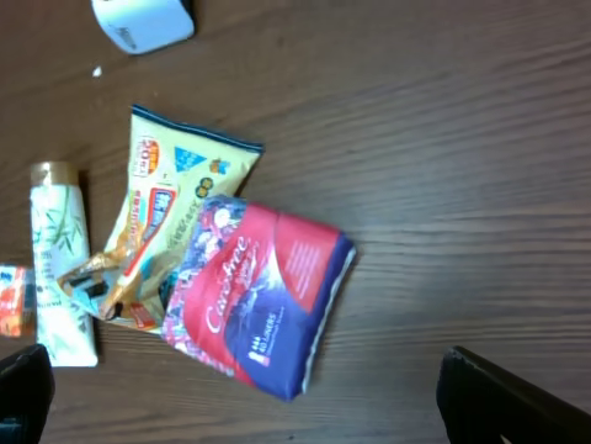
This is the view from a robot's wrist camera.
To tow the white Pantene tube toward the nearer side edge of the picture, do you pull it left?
yes
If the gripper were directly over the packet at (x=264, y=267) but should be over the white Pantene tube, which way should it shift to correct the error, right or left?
left
